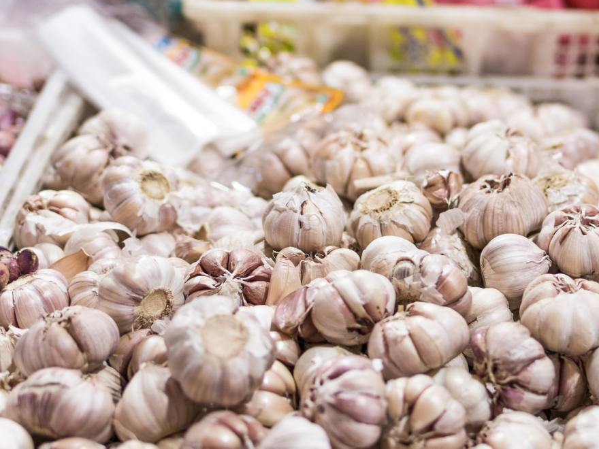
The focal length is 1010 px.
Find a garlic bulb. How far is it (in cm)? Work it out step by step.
Position in the image: (339, 306)
Edges: (273, 319), (395, 295)
Span in pixels = sqrt((395 - 273)^2 + (319 - 295)^2) = 124 px
Real span: about 5.9 cm
Depth = focal length * real span / span in pixels = 1010 * 5.9 / 124 = 48.1 cm
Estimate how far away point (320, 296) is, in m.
0.484
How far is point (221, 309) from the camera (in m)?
0.457
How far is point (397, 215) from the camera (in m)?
0.546
